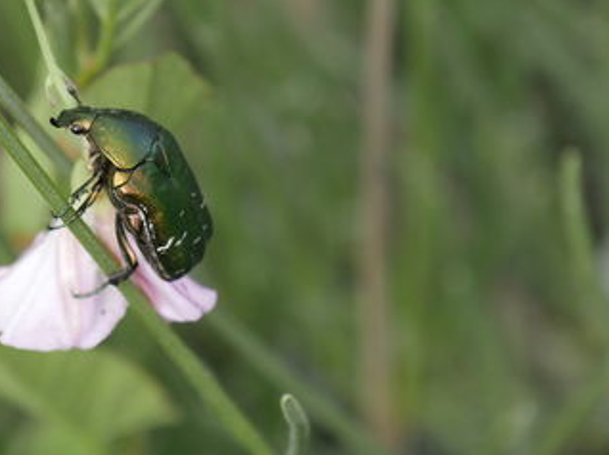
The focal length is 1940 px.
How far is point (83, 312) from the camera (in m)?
0.15
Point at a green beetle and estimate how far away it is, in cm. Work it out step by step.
Location: (142, 188)
Edges: (94, 108), (190, 268)
Span in pixels = √((190 - 94)² + (268 - 108)²) = 187 px
Actual span ≈ 1.5 cm
Distance = focal length · actual span / span in pixels = 1940 · 1.5 / 187 = 15.6 cm
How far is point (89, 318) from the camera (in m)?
0.15
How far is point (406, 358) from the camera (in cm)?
25.9
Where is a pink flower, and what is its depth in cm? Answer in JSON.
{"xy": [69, 272], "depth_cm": 15.7}
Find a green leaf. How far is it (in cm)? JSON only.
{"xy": [69, 387], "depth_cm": 21.3}
